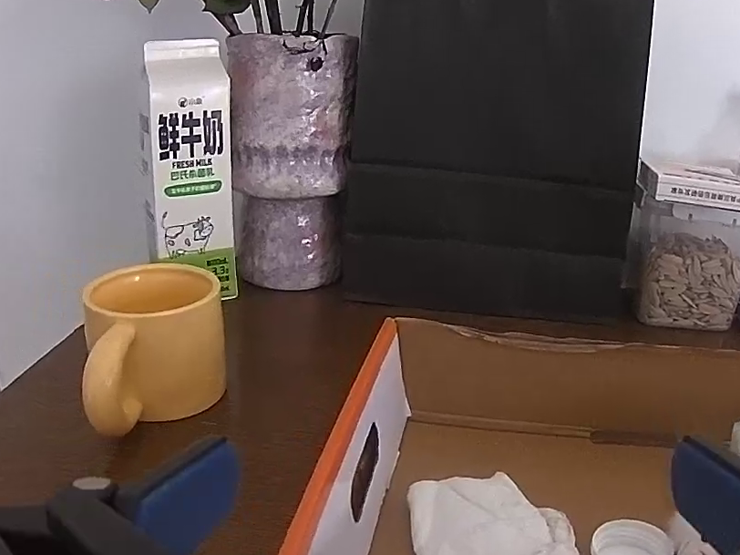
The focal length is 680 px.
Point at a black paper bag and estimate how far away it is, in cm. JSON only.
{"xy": [503, 70], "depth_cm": 56.4}
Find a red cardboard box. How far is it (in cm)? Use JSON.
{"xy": [584, 424], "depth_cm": 42.4}
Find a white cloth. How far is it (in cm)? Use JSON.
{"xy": [483, 543], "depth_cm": 30.7}
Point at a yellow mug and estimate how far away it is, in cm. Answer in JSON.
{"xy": [153, 321], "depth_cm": 37.6}
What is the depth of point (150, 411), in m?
0.394
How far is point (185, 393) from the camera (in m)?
0.403
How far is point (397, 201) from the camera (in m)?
0.602
